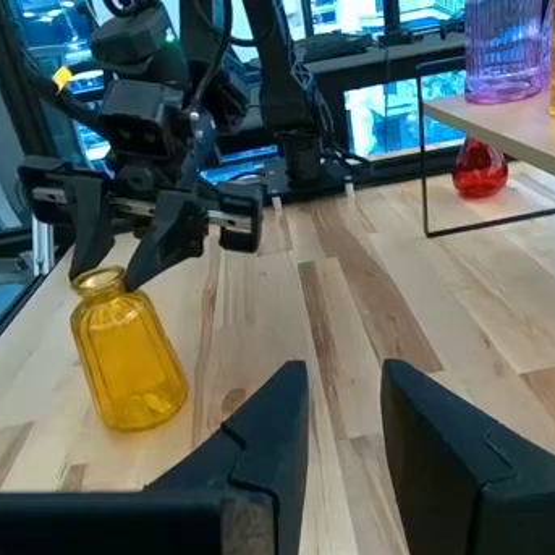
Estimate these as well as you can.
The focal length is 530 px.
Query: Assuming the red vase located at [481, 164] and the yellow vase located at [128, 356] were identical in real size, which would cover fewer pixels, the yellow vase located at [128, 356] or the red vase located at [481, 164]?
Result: the red vase
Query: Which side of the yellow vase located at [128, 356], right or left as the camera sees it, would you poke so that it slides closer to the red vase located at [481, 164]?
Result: left
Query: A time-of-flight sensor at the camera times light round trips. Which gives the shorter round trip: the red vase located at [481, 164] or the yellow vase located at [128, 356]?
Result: the yellow vase
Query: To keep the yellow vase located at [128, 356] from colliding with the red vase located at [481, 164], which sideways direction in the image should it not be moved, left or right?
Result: right
